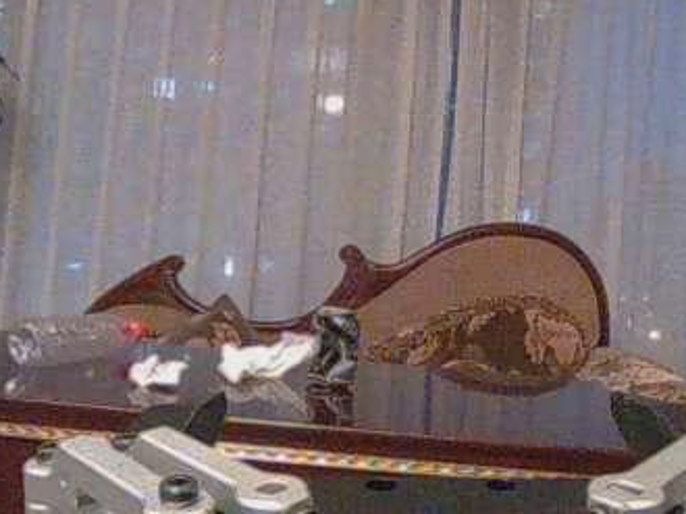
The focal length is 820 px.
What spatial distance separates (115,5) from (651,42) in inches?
84.80

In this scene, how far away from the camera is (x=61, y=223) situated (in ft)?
10.804

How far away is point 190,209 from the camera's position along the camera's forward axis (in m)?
3.259

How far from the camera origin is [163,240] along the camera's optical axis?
3271mm

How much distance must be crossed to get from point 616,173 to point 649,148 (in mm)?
166

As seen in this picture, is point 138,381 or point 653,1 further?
point 653,1

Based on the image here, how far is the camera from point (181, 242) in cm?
326.6

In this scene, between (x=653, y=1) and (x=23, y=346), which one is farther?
(x=653, y=1)

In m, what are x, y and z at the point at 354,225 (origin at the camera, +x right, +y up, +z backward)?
(0.048, 0.126, -3.217)

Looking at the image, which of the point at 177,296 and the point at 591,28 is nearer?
the point at 177,296

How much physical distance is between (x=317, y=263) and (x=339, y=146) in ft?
1.538

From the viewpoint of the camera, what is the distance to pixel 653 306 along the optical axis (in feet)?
10.298

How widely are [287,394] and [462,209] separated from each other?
2266 mm

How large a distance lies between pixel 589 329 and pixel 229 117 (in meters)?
1.618

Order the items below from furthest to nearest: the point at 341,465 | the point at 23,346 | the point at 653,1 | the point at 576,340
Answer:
the point at 653,1 → the point at 576,340 → the point at 23,346 → the point at 341,465

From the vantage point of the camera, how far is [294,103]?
10.546ft

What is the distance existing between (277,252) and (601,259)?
1278mm

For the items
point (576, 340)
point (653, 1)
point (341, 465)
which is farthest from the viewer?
point (653, 1)

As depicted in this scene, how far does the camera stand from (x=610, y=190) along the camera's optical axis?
10.356ft

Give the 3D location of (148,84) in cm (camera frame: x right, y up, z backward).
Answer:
(-77.3, 69.2, -325.7)

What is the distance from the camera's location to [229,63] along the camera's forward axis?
3.231 meters

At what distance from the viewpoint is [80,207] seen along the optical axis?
3.288m

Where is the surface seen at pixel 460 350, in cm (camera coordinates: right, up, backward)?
(33.1, -26.1, -228.6)
